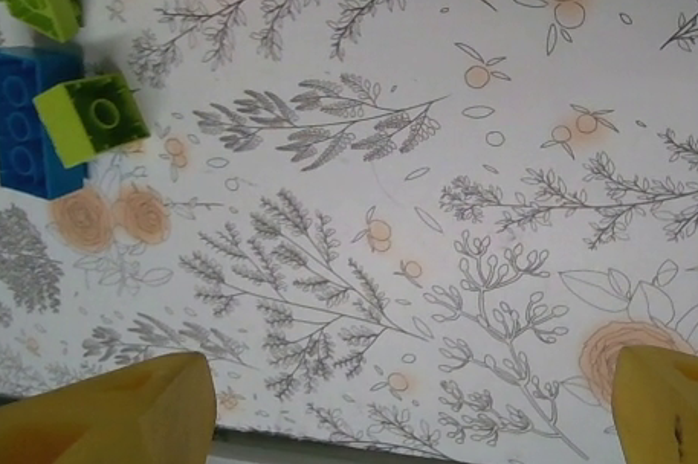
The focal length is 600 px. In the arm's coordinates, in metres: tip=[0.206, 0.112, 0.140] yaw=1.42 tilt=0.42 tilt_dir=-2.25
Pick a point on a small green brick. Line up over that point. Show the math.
Small green brick: at (90, 113)
Spot straight below the gripper: (540, 171)
Offset right in the image ≈ -0.179 m
Offset up in the image ≈ 0.016 m
Image right, in the arm's axes = (cos(yaw), sin(yaw)) = (cos(1.42), sin(1.42)) = (0.150, 0.989)
Image up, in the arm's axes = (-sin(yaw), cos(yaw)) = (-0.989, 0.150)
Move = offset right * image right + offset up * image up = -0.179 * (0.150, 0.989) + 0.016 * (-0.989, 0.150) = (-0.043, -0.175) m
New position = tip + move = (0.206, 0.112) + (-0.043, -0.175) = (0.163, -0.063) m
Length of the move = sqrt((-0.043)^2 + (-0.175)^2) = 0.180 m
Lined up already (within 0.02 m)? 0.180 >= 0.02, so no
